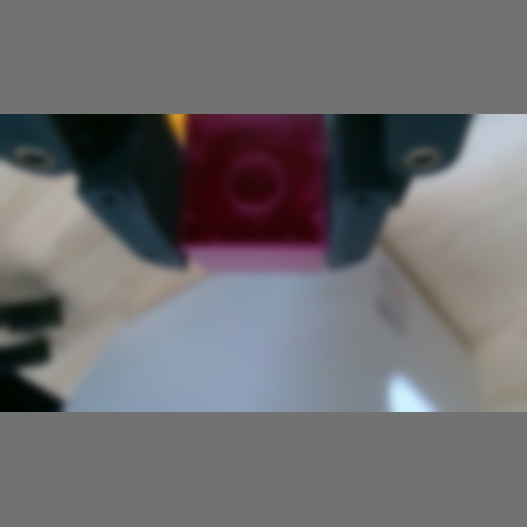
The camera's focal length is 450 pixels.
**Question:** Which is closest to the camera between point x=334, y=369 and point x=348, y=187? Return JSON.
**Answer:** {"result": "point x=348, y=187"}

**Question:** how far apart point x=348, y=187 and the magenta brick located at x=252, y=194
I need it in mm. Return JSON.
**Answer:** {"result_mm": 29}

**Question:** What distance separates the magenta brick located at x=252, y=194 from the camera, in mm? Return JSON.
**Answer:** {"result_mm": 98}

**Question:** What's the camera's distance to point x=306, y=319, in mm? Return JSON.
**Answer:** {"result_mm": 188}

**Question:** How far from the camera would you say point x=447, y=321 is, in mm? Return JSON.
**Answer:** {"result_mm": 285}

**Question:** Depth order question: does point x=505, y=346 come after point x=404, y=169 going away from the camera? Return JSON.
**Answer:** {"result": true}

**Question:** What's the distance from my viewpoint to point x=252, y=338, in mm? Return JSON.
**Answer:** {"result_mm": 197}

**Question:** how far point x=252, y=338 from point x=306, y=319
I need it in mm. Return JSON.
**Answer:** {"result_mm": 26}

